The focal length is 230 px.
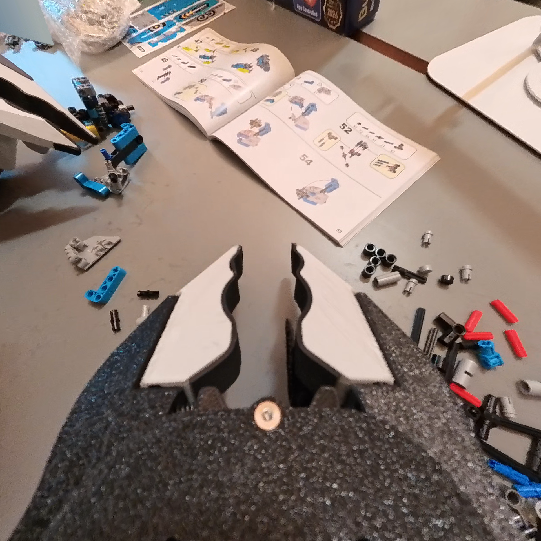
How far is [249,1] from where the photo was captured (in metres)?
0.347

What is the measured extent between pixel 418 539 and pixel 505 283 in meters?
0.185

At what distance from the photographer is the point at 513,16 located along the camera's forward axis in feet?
0.866

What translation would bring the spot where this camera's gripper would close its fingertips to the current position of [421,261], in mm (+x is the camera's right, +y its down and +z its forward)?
(112, 9, 15)

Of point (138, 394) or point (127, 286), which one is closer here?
point (138, 394)

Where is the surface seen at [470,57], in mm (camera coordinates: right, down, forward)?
(212, -226, 241)

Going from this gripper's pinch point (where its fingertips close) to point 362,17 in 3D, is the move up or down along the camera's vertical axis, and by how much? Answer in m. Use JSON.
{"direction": "up", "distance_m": 0.294}

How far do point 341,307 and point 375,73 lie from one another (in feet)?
0.987

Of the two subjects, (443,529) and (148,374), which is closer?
(443,529)

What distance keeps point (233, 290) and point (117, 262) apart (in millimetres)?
148

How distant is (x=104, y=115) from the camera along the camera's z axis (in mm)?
249

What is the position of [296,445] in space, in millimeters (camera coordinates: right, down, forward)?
(5, 36, 47)

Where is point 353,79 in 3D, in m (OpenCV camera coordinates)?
(0.093, -0.214, 0.254)

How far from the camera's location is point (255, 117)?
0.737 feet

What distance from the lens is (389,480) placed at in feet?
0.138

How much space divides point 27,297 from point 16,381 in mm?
66

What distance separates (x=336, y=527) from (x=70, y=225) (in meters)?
0.282

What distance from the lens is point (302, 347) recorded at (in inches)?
2.83

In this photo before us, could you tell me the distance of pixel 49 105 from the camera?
181mm

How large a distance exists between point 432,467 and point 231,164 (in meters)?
0.241

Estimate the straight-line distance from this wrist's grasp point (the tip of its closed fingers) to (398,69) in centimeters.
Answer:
27.2

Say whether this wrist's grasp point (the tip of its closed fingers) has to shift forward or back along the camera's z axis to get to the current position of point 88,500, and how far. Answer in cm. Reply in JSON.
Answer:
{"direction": "back", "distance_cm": 11.2}

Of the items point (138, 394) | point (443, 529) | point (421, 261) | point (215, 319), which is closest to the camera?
point (443, 529)

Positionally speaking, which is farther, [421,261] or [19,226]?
[19,226]

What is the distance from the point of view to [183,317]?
82mm

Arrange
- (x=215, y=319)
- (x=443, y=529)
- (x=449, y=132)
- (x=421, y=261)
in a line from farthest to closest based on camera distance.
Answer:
1. (x=449, y=132)
2. (x=421, y=261)
3. (x=215, y=319)
4. (x=443, y=529)

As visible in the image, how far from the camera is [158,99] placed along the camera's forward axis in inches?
10.99
